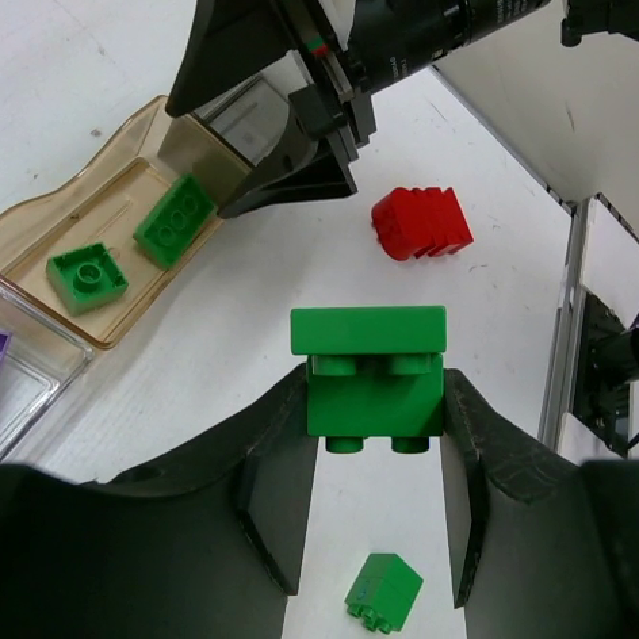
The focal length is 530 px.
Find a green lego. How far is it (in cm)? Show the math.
Position in the image: (85, 276)
Edge pixels: (74, 251), (99, 307)
Size in the image = sqrt((99 - 74)^2 + (307 - 251)^2) = 61 px
Real size ≈ 3.6 cm
Distance from the camera = focal length * real size / size in the image = 530 * 3.6 / 61 = 31.3 cm
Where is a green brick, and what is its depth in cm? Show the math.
Position in the image: (322, 331)
Edge pixels: (291, 330), (446, 330)
Size in the image = 446 - 291 = 155 px
Real size ≈ 3.2 cm
Distance from the camera = focal length * real size / size in the image = 530 * 3.2 / 155 = 10.9 cm
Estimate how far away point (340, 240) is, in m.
0.481
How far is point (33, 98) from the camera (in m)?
0.351
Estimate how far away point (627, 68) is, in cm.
68.8
